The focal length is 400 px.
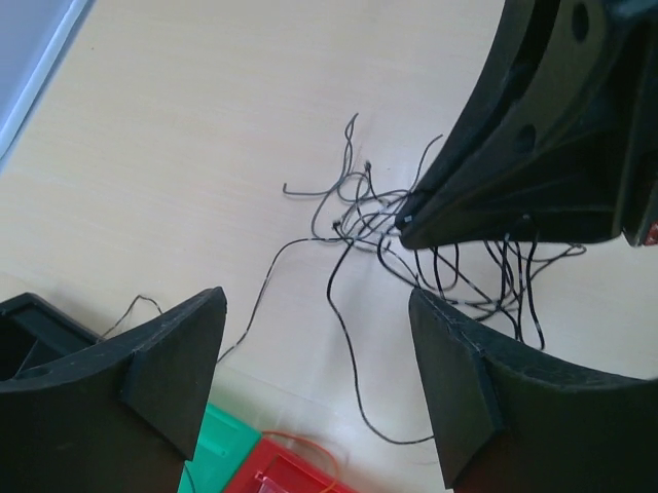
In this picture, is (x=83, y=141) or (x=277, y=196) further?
(x=83, y=141)

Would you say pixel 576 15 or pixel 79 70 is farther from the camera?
pixel 79 70

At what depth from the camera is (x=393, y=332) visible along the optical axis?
0.318 m

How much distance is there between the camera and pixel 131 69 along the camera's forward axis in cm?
42.3

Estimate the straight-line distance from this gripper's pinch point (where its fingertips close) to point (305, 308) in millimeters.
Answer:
186

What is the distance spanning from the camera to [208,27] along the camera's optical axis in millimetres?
421

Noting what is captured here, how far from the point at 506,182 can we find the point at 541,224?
0.105ft

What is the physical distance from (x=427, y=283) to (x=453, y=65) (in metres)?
0.205

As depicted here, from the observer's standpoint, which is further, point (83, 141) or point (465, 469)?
point (83, 141)

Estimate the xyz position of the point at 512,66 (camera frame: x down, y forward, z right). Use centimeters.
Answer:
(-5.3, 11.2, 5.1)

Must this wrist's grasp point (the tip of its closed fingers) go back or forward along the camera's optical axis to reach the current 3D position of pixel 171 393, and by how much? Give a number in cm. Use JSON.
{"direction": "back", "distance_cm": 4.7}

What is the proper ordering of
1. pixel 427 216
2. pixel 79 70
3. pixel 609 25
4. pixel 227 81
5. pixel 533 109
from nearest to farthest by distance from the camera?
pixel 609 25 < pixel 533 109 < pixel 427 216 < pixel 227 81 < pixel 79 70

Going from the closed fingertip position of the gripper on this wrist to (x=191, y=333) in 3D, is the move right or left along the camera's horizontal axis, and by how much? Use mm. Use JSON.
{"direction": "left", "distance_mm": 35}

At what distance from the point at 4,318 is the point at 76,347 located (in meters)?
0.069

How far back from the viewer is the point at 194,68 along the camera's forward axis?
1.347 ft

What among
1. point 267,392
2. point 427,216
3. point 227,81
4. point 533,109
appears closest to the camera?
point 533,109

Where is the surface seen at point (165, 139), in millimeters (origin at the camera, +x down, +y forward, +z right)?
(-112, 395, -165)

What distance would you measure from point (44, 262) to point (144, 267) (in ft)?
0.349

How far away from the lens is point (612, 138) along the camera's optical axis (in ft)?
0.355

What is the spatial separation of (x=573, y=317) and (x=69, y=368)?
323 millimetres

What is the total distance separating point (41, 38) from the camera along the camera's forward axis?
44.5 centimetres

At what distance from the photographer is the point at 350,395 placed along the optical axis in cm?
31.1

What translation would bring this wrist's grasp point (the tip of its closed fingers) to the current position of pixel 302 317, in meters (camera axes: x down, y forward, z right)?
(0.038, 0.182, -0.018)

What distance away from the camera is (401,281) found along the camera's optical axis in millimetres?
326

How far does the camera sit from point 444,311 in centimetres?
11.5

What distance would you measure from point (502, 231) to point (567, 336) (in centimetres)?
19.1

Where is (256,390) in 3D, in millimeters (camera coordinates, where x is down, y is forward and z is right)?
(111, 322, -61)
